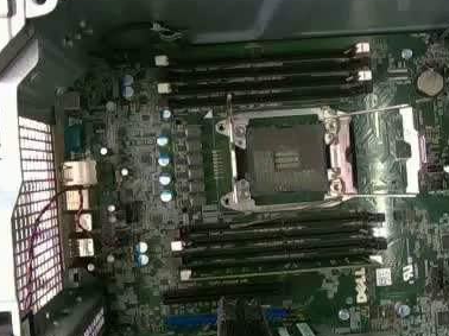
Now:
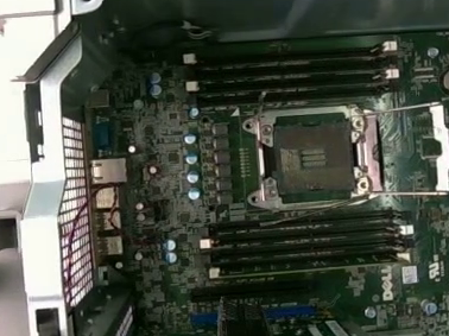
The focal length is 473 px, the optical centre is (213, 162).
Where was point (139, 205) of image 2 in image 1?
[111, 207]
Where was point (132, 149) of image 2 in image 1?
[104, 151]
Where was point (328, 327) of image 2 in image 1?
[298, 329]
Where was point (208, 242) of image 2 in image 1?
[180, 244]
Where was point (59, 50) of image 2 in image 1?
[16, 53]
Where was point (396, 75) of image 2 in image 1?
[368, 77]
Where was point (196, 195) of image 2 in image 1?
[169, 197]
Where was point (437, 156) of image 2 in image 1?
[408, 158]
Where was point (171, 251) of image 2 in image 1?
[143, 253]
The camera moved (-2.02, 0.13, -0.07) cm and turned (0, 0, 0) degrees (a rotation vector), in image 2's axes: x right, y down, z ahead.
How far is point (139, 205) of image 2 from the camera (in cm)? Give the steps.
In image 1: (111, 207)
Lens distortion: small
With the camera's turn undone = (111, 207) rotated by (0, 0, 0) degrees = (111, 207)
Shift in x = 111 - 139 = -28 px
Pixels from centre = 111 - 213 = -102 px
Depth = (focal length * move right - pixels from centre * move ahead) / shift = (473 * (-2.02) - (-102) * (-0.07)) / (-28) = (-955.46 - 7.14) / (-28) = -962.6 / (-28) = 34.4 cm
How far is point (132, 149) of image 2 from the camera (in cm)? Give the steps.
In image 1: (104, 151)
Lens distortion: small
With the camera's turn undone = (104, 151) rotated by (0, 0, 0) degrees = (104, 151)
Shift in x = 104 - 132 = -28 px
Pixels from centre = 104 - 213 = -109 px
Depth = (focal length * move right - pixels from centre * move ahead) / shift = (473 * (-2.02) - (-109) * (-0.07)) / (-28) = (-955.46 - 7.63) / (-28) = -963.09 / (-28) = 34.4 cm
